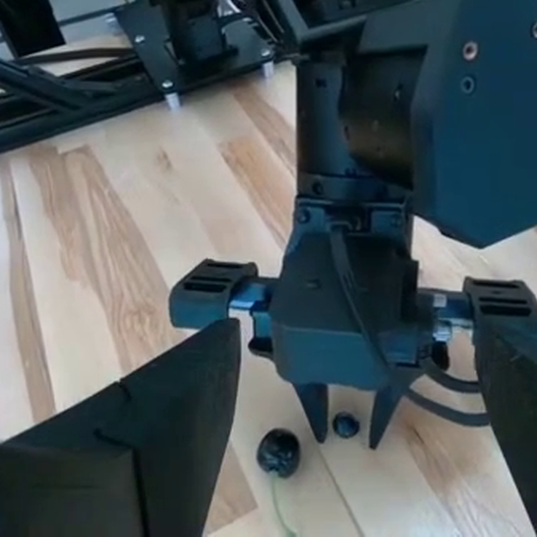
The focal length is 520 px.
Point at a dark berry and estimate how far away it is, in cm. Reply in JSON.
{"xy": [280, 443], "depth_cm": 28.1}
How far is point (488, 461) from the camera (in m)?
0.286
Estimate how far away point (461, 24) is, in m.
0.137
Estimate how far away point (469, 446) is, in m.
0.291
